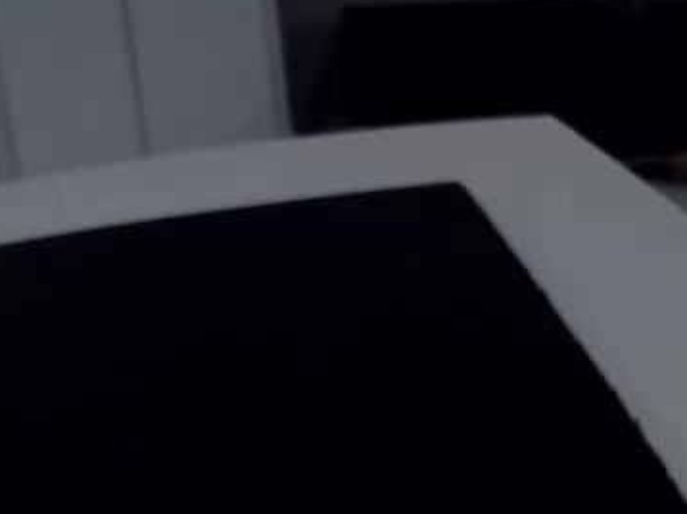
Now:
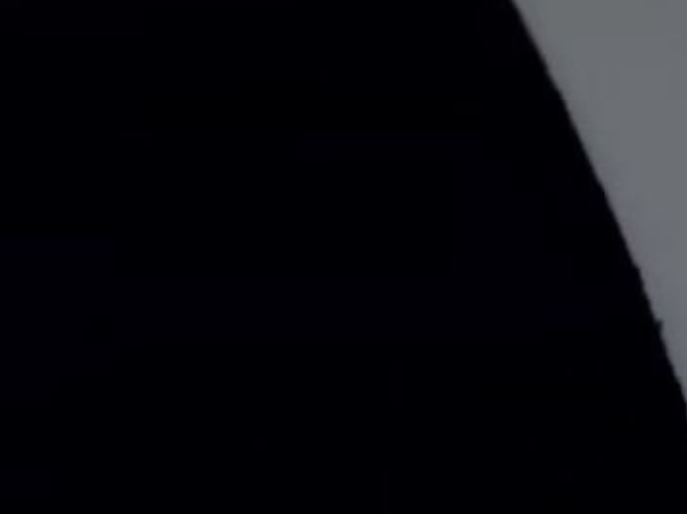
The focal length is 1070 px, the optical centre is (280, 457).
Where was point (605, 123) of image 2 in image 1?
[581, 309]
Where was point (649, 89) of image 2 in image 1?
[618, 277]
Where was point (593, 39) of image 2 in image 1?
[567, 253]
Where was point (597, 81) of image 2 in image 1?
[572, 281]
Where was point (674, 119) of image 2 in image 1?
[641, 293]
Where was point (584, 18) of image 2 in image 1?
[557, 239]
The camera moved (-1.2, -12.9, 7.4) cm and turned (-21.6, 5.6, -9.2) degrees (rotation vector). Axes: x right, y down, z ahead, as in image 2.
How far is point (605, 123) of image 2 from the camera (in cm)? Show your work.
Same point in image 1: (581, 309)
Lens distortion: too large to triangulate
Depth by eye ≈ 54.3 cm
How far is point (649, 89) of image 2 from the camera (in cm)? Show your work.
Same point in image 1: (618, 277)
Lens distortion: too large to triangulate
Depth by eye ≈ 57.6 cm
